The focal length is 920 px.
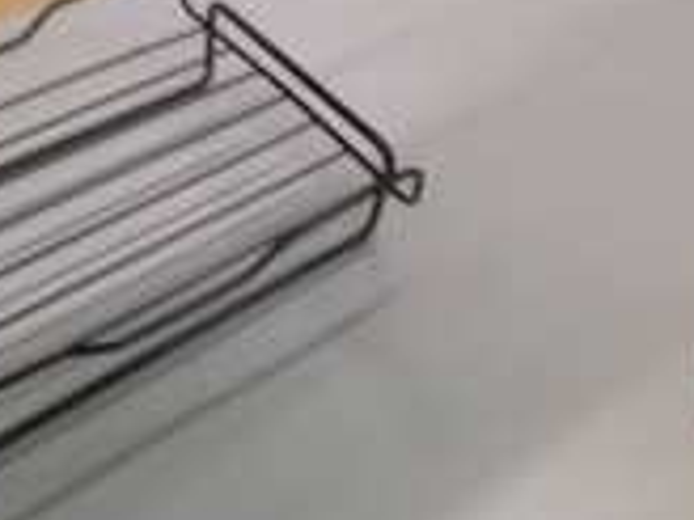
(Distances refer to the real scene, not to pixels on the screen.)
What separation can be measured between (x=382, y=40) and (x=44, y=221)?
18.8 centimetres

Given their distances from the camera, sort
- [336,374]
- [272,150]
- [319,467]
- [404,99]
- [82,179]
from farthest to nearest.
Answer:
[404,99] → [272,150] → [82,179] → [336,374] → [319,467]

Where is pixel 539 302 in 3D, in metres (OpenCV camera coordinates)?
(0.068, 0.015, 0.345)

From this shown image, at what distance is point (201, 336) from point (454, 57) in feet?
0.651

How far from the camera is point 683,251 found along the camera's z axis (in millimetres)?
372

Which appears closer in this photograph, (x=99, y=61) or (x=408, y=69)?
(x=99, y=61)

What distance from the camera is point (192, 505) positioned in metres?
0.273

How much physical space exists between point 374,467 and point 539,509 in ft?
0.166

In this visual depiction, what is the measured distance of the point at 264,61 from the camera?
411 mm

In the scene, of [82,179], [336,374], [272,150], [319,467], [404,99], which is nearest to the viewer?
[319,467]

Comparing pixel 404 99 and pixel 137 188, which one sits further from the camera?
pixel 404 99

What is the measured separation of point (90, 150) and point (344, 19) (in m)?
0.148

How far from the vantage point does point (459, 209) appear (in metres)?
0.368

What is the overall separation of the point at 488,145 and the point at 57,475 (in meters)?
0.223

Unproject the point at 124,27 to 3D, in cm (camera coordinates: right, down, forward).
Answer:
(-10.4, -10.8, 41.3)

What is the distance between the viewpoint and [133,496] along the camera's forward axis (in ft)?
0.887

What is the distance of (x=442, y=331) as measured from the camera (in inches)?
12.92

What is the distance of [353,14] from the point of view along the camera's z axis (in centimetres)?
44.3

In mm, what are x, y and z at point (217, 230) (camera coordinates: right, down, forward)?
(-49, -11, 342)

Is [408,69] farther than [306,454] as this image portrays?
Yes

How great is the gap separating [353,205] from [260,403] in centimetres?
9.3

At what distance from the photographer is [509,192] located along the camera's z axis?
0.380 metres

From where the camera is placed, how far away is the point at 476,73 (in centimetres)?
42.6
